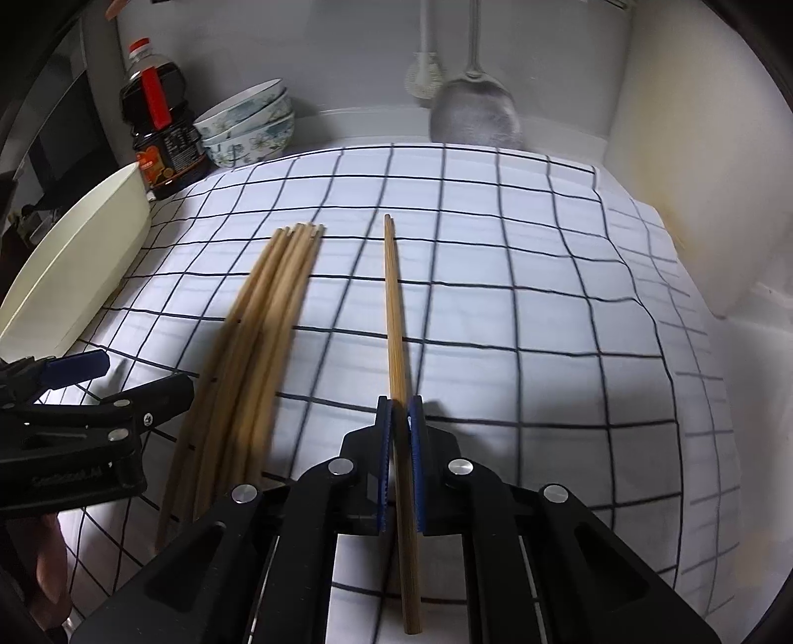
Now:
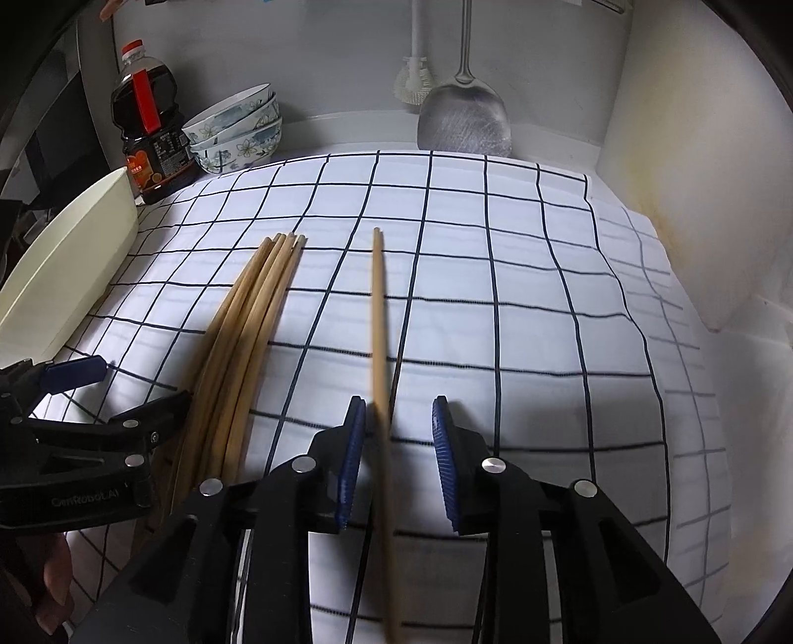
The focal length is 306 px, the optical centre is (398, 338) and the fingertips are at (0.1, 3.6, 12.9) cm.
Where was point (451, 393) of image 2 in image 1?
[475, 373]
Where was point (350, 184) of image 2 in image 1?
[366, 176]
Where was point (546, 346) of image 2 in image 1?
[562, 328]
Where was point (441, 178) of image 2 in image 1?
[455, 170]
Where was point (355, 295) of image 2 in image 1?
[377, 281]
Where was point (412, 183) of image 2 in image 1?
[427, 175]
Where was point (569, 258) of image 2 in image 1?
[581, 246]
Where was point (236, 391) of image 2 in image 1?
[260, 376]
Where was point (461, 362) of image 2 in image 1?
[483, 343]
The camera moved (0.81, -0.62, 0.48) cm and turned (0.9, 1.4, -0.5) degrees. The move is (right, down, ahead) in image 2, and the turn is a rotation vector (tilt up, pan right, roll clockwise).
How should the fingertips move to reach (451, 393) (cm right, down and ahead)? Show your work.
Same point in image 1: (475, 373)
Lens distortion: small
Without the rotation = (475, 373) rotated by (-0.9, -1.4, 0.5) degrees = (467, 378)
Disparity in x = 467 − 451 = 16 px
Pixels from centre = 467 − 398 = 69 px
Depth = (focal length × move right − pixels from centre × move ahead) ÷ disparity = (306 × 0.81 − 69 × 0.48) ÷ 16 = (247.86 − 33.12) ÷ 16 = 214.74 ÷ 16 = 13.4 cm
Right of the camera = (x − centre x) × depth ÷ focal length = (451 − 398) × 13.4 ÷ 306 = 2.3 cm
Down from the camera = (y − centre y) × depth ÷ focal length = (393 − 338) × 13.4 ÷ 306 = 2.4 cm
Offset = (right, down, depth) − fingertips = (2.3, 2.4, 13.4) − (0.1, 3.6, 12.9) = (2.2, -1.2, 0.5) cm
Would the fingertips close on that exact spot? maybe
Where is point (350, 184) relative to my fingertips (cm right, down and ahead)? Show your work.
Same point in image 1: (366, 176)
Lens distortion: too large to triangulate
Estimated depth ≈ 23.1 cm
Right of the camera ≈ -4.0 cm
Down from the camera ≈ -12.9 cm
Offset = (right, down, depth) − fingertips = (-4.0, -12.9, 23.1) − (0.1, 3.6, 12.9) = (-4.1, -16.5, 10.2) cm
Would the fingertips close on that exact spot? no
